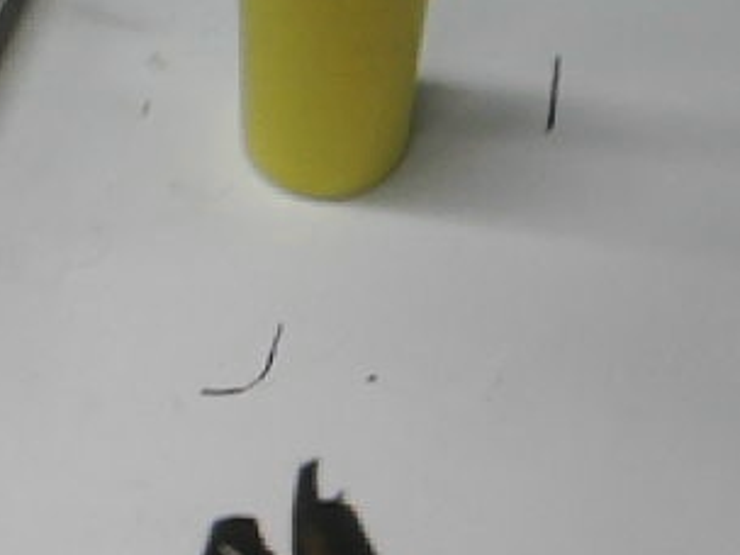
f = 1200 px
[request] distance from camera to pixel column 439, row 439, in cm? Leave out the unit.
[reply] 39.0
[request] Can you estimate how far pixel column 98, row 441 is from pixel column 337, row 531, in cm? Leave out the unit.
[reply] 28.6
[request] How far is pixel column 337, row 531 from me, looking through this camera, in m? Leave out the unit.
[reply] 0.108
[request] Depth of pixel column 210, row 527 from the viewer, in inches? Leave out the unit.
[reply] 14.4
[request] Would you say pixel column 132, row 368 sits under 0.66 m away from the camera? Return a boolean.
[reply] True
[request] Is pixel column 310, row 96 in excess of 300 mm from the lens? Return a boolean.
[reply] True
